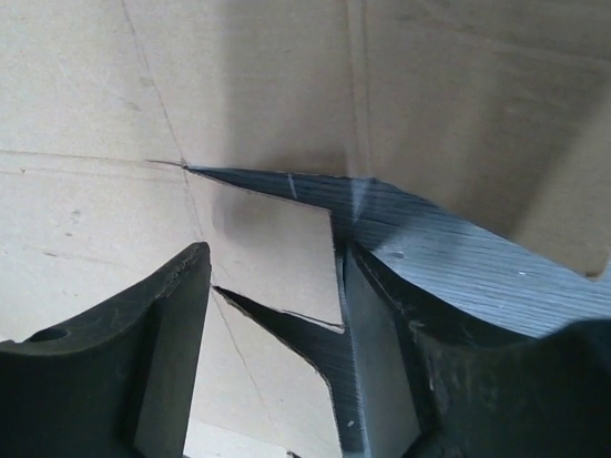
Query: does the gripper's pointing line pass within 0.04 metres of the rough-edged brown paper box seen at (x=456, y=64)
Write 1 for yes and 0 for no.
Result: 0
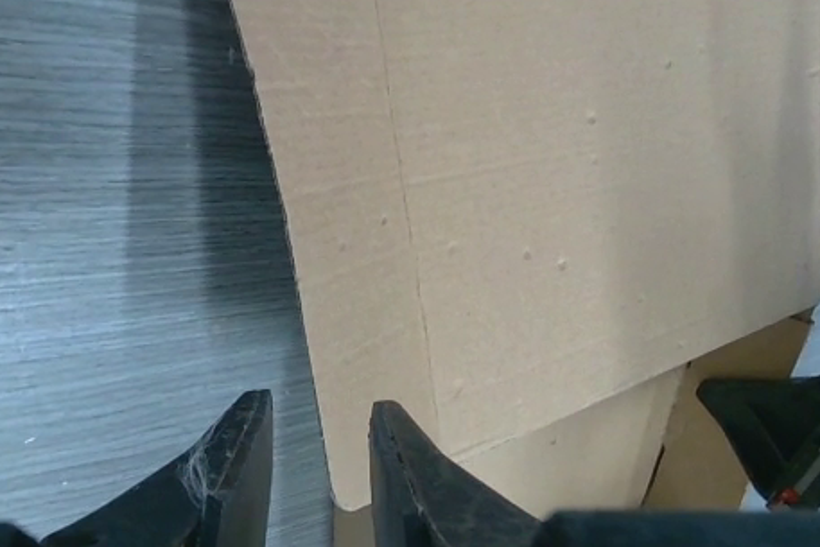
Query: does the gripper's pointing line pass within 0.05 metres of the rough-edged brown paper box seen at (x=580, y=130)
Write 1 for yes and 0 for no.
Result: 0
